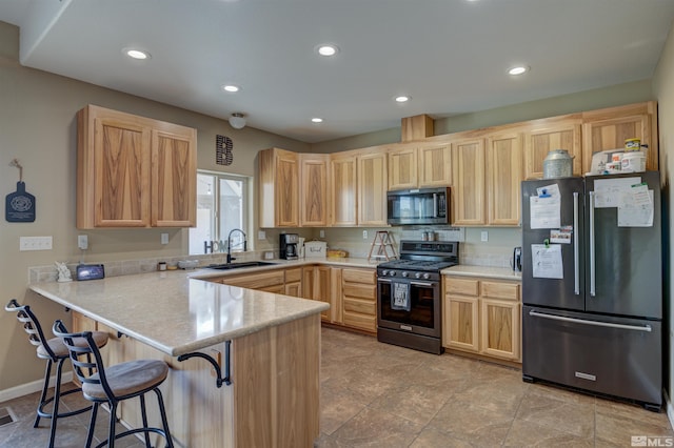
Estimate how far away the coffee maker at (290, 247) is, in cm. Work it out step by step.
Opposite edges: (288, 233), (288, 259)
Physical size: about 37.9 cm
Size in the image = 259 - 233 = 26 px
Focal length: about 350 px
Distance from the camera = focal length * physical size / size in the image = 350 * 37.9 / 26 = 510.2 cm
